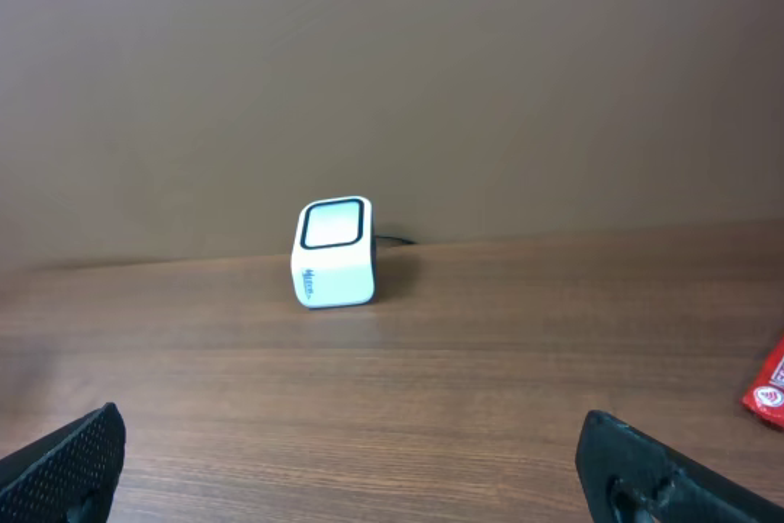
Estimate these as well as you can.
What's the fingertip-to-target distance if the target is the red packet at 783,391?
~13.8 in
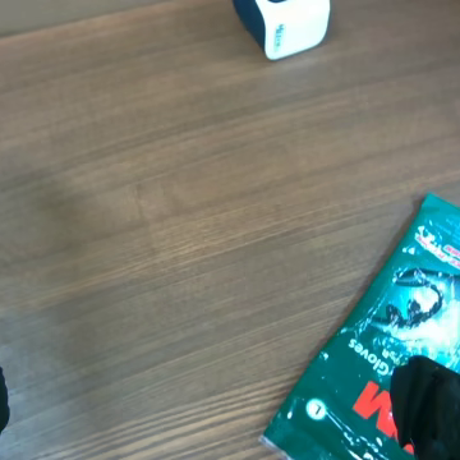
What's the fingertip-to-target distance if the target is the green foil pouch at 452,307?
~13.7 in
